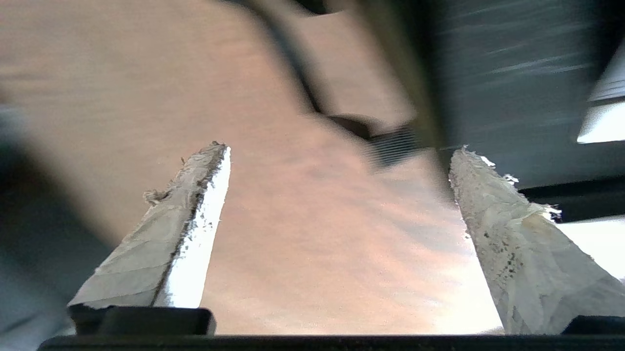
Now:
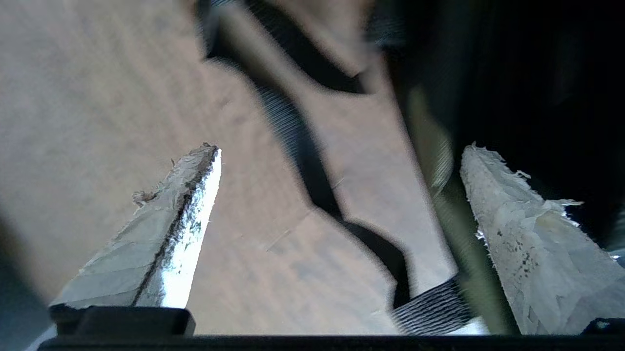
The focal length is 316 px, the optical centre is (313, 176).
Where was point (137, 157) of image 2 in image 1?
[152, 110]
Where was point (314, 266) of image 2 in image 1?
[310, 177]
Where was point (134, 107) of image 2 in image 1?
[143, 67]
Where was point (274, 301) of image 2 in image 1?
[283, 215]
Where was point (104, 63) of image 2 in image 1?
[112, 33]
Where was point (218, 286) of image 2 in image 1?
[236, 212]
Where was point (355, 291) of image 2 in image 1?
[345, 191]
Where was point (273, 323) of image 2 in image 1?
[286, 236]
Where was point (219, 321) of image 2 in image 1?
[242, 243]
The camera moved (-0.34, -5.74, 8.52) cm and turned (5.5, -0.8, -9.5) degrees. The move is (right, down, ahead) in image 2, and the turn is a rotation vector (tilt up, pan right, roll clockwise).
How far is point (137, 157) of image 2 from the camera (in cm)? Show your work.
Same point in image 1: (152, 110)
Lens distortion: small
With the camera's turn undone = (152, 110) rotated by (-5.5, 0.8, 9.5) degrees = (171, 117)
Parallax in y = 117 - 157 = -40 px
Pixels from centre = 117 - 176 = -59 px
Depth = (focal length * move down - pixels from centre * move ahead) / parallax = (316 * (-5.74) - (-59) * 8.52) / (-40) = (-1813.84 - (-502.68)) / (-40) = -1311.16 / (-40) = 32.8 cm
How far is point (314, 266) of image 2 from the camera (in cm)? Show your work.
Same point in image 1: (310, 177)
Lens distortion: small
With the camera's turn undone = (310, 177) rotated by (-5.5, 0.8, 9.5) degrees = (312, 207)
Parallax in y = 207 - 266 = -59 px
Pixels from centre = 207 - 176 = 31 px
Depth = (focal length * move down - pixels from centre * move ahead) / parallax = (316 * (-5.74) - 31 * 8.52) / (-59) = (-1813.84 - 264.12) / (-59) = -2077.96 / (-59) = 35.2 cm
